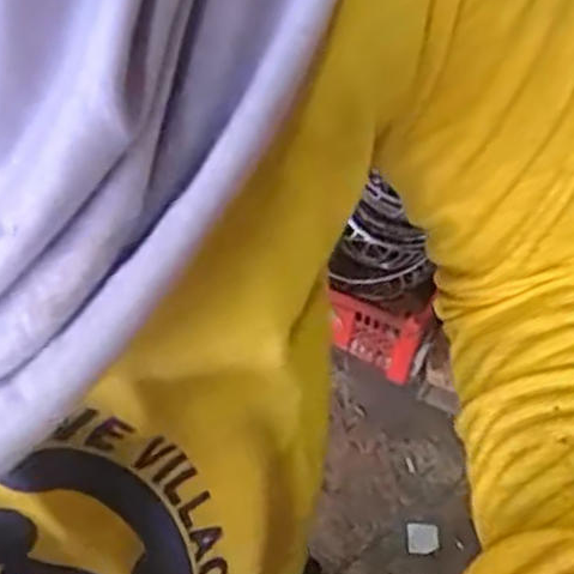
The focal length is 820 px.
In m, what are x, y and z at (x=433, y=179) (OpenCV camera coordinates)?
(0.046, -0.033, 0.279)

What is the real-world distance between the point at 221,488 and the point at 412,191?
12.3 centimetres

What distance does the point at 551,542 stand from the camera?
0.233 meters

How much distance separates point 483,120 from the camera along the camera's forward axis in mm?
250

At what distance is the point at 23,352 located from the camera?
0.522ft

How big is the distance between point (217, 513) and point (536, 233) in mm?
142

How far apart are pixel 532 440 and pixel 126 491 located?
133 millimetres

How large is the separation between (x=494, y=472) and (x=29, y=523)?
154 mm

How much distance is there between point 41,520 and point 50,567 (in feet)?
0.083

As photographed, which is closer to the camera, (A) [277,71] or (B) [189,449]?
(A) [277,71]

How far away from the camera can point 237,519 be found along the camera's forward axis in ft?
0.952

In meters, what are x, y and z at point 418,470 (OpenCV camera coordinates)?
(0.230, 0.324, 1.433)

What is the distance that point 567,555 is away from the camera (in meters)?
0.227

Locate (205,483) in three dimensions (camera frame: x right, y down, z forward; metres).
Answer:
(-0.028, 0.068, 0.275)

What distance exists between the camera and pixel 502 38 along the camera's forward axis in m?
0.239

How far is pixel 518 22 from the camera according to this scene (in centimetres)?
23.8

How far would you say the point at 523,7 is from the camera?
23.6cm

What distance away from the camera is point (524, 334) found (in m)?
0.296
